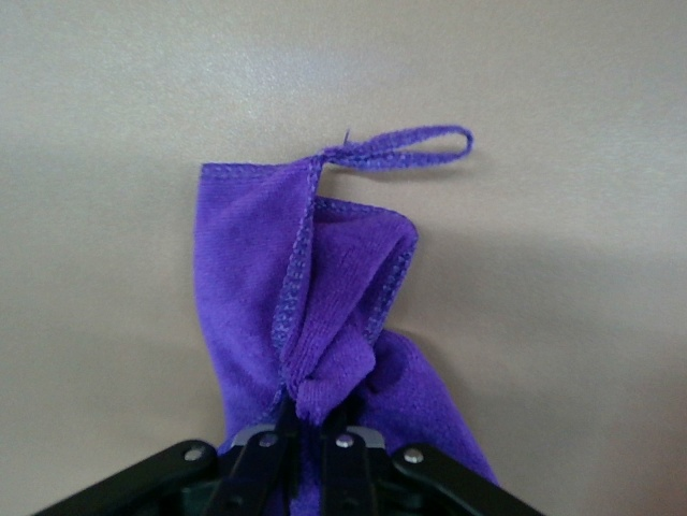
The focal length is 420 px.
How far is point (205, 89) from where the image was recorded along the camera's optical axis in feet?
0.494

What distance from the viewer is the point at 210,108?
15.2 centimetres

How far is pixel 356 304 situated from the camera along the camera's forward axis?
14.5cm

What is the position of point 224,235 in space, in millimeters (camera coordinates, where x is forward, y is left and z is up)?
(145, 43, 8)

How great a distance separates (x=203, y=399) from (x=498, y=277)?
0.130 meters

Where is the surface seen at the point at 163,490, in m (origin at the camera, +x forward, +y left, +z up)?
(0.098, 0.043, -0.055)

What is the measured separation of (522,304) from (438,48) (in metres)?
0.099

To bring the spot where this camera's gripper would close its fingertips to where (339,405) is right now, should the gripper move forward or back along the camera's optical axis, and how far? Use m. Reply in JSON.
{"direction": "back", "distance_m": 0.027}

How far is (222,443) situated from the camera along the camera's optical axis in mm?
172

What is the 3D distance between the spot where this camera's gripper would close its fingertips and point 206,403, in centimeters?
4.9

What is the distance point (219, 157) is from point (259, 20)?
50 mm

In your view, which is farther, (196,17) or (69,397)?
(69,397)

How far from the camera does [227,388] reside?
0.147m

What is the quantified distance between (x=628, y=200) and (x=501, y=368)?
7.9cm

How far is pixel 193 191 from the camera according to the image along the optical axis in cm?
15.8

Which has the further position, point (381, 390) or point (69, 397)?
point (69, 397)

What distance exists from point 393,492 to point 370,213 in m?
0.089

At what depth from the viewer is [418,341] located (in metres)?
0.165

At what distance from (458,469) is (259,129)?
0.417 feet

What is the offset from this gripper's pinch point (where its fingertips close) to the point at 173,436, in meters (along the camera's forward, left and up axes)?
(0.013, 0.063, -0.016)

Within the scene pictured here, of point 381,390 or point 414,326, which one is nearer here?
point 381,390

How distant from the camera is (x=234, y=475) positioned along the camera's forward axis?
98 millimetres

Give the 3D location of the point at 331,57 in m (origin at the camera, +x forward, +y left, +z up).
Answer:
(0.147, 0.005, 0.072)

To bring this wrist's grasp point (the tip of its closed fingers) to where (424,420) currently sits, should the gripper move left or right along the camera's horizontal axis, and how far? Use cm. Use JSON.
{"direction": "right", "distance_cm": 3.6}

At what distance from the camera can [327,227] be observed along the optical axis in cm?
14.4
